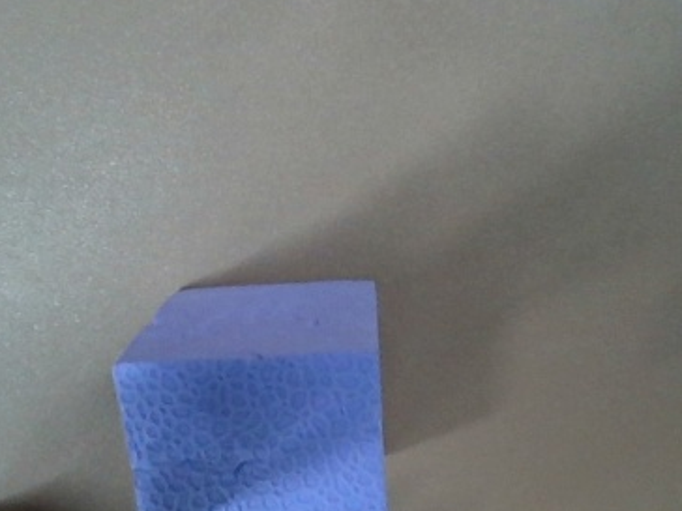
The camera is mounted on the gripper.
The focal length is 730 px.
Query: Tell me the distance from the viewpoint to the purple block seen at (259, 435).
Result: Roughly 159 millimetres
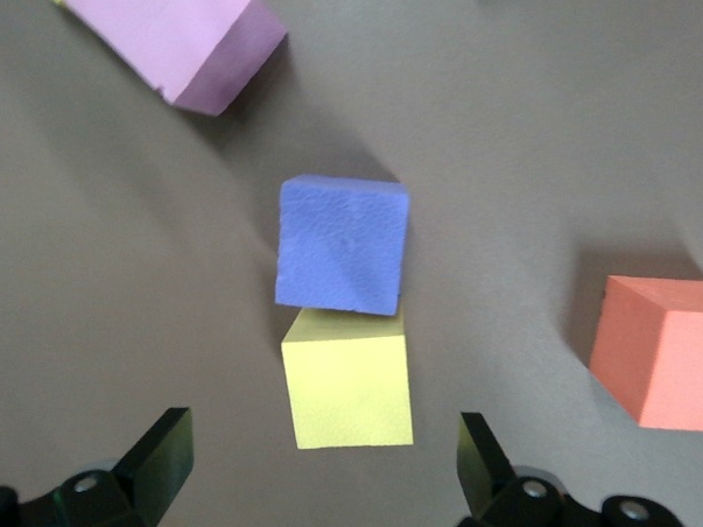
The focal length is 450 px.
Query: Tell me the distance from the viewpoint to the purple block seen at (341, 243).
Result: Roughly 209 millimetres
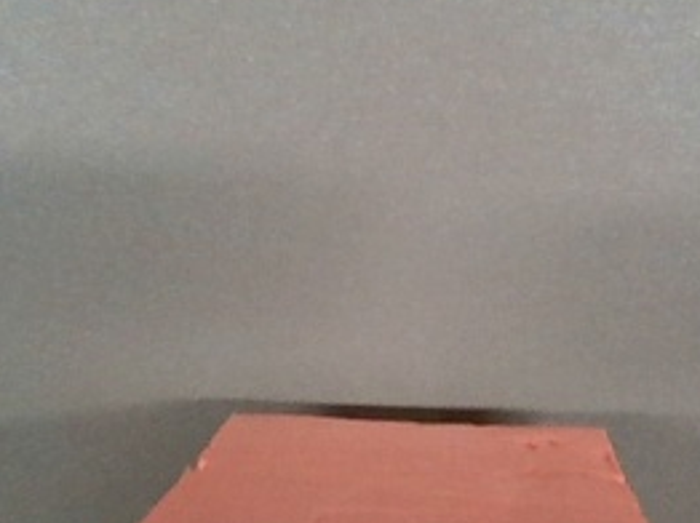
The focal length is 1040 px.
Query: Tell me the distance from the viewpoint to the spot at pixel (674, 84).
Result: Roughly 181 millimetres
